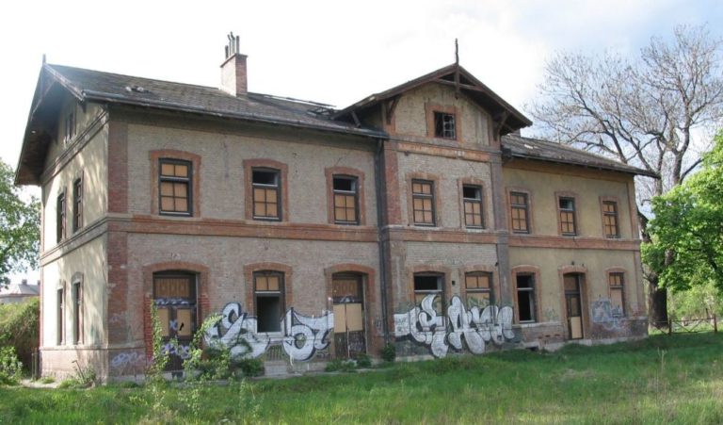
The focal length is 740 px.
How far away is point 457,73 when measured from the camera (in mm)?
22125

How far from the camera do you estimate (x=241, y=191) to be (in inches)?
733

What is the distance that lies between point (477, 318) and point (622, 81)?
17.0 meters

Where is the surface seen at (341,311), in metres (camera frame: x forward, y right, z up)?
(19.97, -0.55, -2.68)

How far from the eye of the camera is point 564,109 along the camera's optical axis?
114ft

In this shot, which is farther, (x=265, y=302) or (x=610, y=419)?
(x=265, y=302)

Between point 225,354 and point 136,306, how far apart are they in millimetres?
7023

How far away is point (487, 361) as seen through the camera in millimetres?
17734

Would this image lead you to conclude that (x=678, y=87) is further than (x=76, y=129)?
Yes

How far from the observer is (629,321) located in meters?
26.0

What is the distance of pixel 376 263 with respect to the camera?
811 inches

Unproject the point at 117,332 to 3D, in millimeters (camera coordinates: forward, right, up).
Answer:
(16266, -5394, -2640)

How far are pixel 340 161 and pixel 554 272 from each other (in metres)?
8.64

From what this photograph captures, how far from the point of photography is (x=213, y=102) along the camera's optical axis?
19328mm

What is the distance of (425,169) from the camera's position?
21516 millimetres

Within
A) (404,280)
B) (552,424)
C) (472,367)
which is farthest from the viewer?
(404,280)

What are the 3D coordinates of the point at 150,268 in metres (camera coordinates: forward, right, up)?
(17.00, -4.88, -1.28)

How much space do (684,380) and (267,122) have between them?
1118cm

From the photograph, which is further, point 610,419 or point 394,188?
point 394,188

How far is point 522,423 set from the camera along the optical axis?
9.79m

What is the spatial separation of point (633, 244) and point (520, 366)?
11.4m

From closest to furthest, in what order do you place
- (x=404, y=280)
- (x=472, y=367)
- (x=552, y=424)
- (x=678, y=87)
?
(x=552, y=424)
(x=472, y=367)
(x=404, y=280)
(x=678, y=87)

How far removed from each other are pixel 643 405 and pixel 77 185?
49.8 feet
